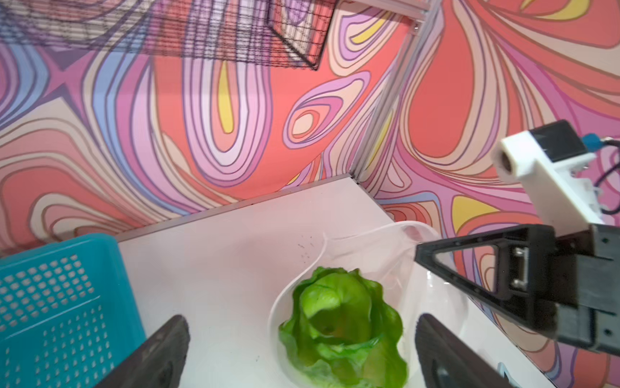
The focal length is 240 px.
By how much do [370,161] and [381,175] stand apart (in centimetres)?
6.1

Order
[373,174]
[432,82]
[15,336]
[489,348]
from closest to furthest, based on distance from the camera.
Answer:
[15,336] → [489,348] → [432,82] → [373,174]

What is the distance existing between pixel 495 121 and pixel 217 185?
63.0cm

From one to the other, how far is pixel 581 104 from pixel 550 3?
0.17 meters

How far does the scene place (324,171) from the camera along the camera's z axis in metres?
0.78

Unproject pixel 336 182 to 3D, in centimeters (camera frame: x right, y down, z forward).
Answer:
(8.3, -3.4, 77.5)

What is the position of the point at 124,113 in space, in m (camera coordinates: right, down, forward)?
(-0.303, -0.123, 0.383)

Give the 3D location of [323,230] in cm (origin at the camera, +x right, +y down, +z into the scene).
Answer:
(3.4, 8.6, 62.1)

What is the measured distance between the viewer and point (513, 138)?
20.3 centimetres

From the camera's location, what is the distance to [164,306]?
1.327 ft

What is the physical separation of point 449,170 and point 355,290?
0.49 meters

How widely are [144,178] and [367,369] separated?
480mm

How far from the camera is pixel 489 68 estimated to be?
516 millimetres

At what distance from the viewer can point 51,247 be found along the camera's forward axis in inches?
12.74

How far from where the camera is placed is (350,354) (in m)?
0.22

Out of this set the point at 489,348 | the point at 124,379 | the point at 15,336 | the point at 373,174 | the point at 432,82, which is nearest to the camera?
the point at 124,379

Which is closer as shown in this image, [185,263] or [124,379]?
[124,379]

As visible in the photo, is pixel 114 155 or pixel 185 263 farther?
pixel 185 263

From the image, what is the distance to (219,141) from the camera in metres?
0.51

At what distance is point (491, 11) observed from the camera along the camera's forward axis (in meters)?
0.50

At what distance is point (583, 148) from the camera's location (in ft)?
0.60

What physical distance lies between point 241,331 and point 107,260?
0.755 ft
